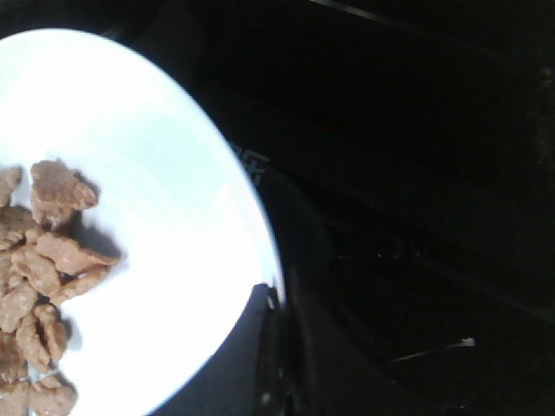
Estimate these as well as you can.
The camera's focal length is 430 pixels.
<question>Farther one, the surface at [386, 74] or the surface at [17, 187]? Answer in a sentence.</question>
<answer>Between the surface at [386, 74] and the surface at [17, 187], the more distant from the lens is the surface at [386, 74].</answer>
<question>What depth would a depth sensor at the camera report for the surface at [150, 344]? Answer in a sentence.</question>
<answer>The surface at [150, 344] lies at roughly 5.8 in from the camera.</answer>
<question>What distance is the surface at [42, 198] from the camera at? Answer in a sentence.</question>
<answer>The camera is separated from the surface at [42, 198] by 6.1 in.</answer>
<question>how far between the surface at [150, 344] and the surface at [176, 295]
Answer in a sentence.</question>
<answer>The straight-line distance between the surface at [150, 344] and the surface at [176, 295] is 0.8 in.</answer>
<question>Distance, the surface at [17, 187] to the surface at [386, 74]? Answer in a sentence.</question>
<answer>The estimated distance from the surface at [386, 74] to the surface at [17, 187] is 6.4 in.</answer>
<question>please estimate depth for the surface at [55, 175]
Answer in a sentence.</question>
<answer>Seen from the camera, the surface at [55, 175] lies at a depth of 6.2 in.</answer>
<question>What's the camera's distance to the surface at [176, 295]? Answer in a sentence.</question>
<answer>The distance between the lens and the surface at [176, 295] is 5.6 in.</answer>
